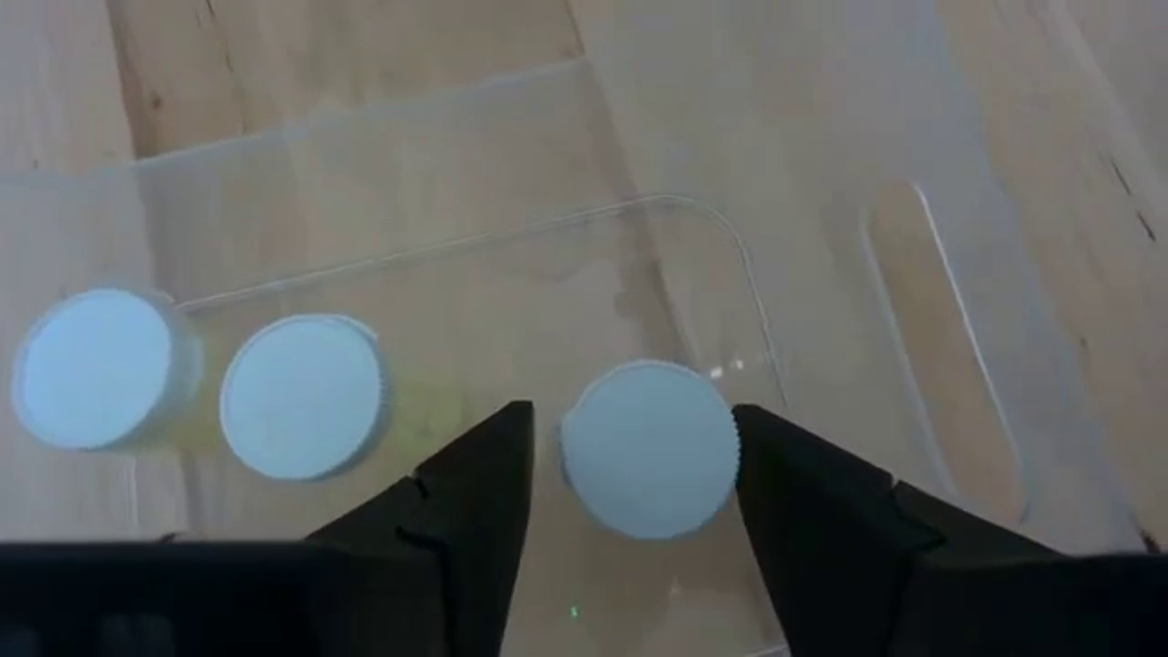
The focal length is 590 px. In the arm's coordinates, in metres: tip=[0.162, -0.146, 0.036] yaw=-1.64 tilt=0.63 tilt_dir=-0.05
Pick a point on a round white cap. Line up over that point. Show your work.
Round white cap: pixel (106, 367)
Going straight down, the gripper lands at: (642, 438)
Offset right in the picture ≈ -0.087 m
Offset up in the picture ≈ 0.010 m
Picture right, in the arm's axes = (cos(yaw), sin(yaw)) = (cos(-1.64), sin(-1.64)) = (-0.069, -0.998)
Picture up, in the arm's axes = (-sin(yaw), cos(yaw)) = (0.998, -0.069)
Move = offset right * picture right + offset up * picture up = -0.087 * (-0.069, -0.998) + 0.010 * (0.998, -0.069) = (0.016, 0.086) m
Target = tip + move = (0.162, -0.146) + (0.016, 0.086) = (0.178, -0.060) m
Length of the move = sqrt(0.016^2 + 0.086^2) = 0.087 m
Lined up before the move (within 0.02 m)? 0.087 >= 0.02, so no
